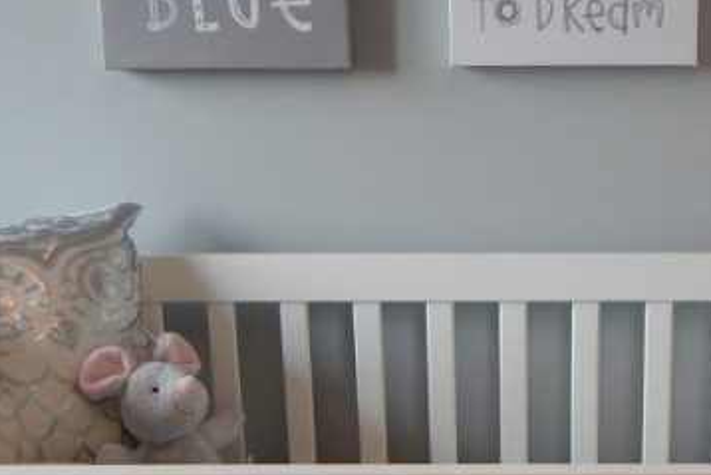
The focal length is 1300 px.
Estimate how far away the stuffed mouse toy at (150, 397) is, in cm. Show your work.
Edges: (82, 362), (236, 456)
Actual size ≈ 20.7 cm
Size in the image = √((236 − 82)² + (456 − 362)²) = 180 px
Distance = focal length × actual size / size in the image = 1300 × 20.7 / 180 = 149.5 cm
